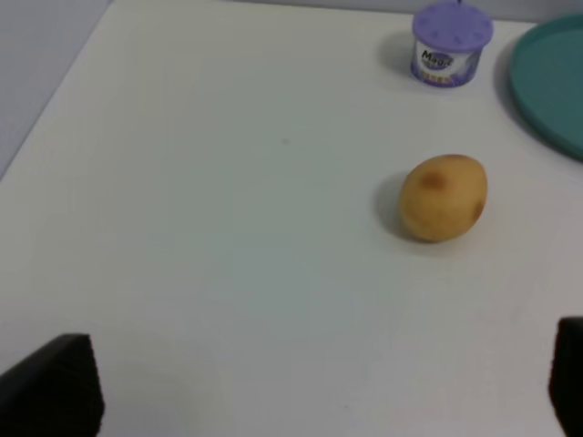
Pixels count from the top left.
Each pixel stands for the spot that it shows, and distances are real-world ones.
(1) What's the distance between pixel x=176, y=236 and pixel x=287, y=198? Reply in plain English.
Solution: Estimated: 9.2 centimeters.
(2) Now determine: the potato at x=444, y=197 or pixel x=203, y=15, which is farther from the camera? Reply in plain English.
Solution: pixel x=203, y=15
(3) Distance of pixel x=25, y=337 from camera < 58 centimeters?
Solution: yes
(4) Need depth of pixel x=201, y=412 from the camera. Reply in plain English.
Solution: 33.2 centimeters, roughly.
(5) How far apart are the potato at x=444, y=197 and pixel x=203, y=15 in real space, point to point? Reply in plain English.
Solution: Around 37.2 centimeters.
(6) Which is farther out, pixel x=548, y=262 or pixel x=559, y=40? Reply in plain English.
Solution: Farther: pixel x=559, y=40
